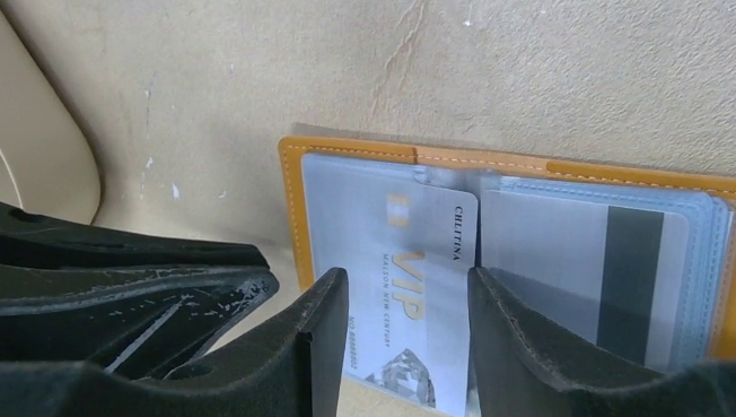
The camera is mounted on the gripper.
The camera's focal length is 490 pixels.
(1) Please determine whether point (365, 329) is closer to the camera than point (610, 3). Yes or no?
Solution: No.
(2) Please determine whether point (18, 177) is closer to the camera than point (620, 272). Yes or no?
Solution: No.
(3) Please determine whether point (156, 141) is closer to the camera than point (672, 107). Yes or no?
Solution: No.
(4) Calculate the distance from point (610, 3) to point (87, 79).
Solution: Around 25.5cm.
(5) How far is point (87, 79) from me, looking through this camera?
Solution: Around 26.9cm.
(6) I'm wondering how far point (156, 141) is from point (672, 107).
Solution: Around 22.3cm.
